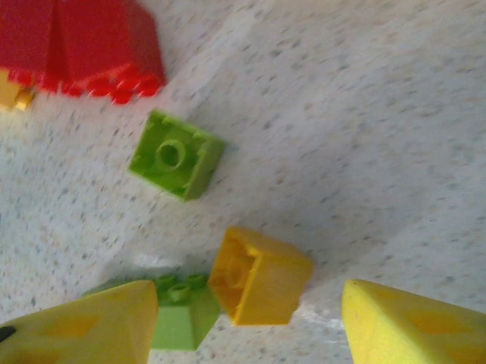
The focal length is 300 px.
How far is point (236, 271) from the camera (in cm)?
12.9
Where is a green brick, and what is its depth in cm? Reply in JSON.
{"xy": [183, 311], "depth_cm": 12.2}
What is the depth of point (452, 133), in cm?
12.4
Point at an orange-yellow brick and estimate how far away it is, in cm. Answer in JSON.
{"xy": [260, 277], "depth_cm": 11.6}
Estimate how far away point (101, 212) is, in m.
0.167
